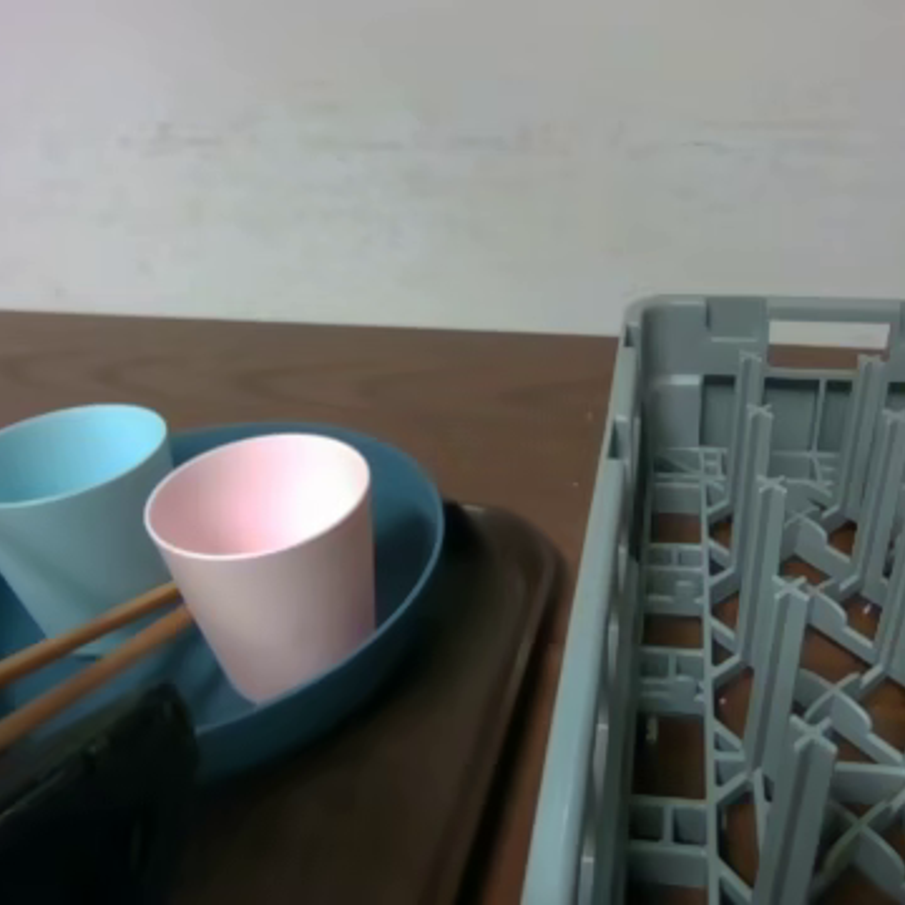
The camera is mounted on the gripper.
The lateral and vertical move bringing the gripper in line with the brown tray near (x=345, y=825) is 8 cm left and 15 cm down.
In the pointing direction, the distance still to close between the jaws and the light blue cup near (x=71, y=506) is 17 cm.
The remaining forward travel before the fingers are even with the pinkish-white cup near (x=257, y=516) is 20 cm.
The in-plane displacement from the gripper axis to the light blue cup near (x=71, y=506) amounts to 17 cm left and 6 cm down.
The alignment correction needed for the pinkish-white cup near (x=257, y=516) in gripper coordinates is 12 cm left and 8 cm down.
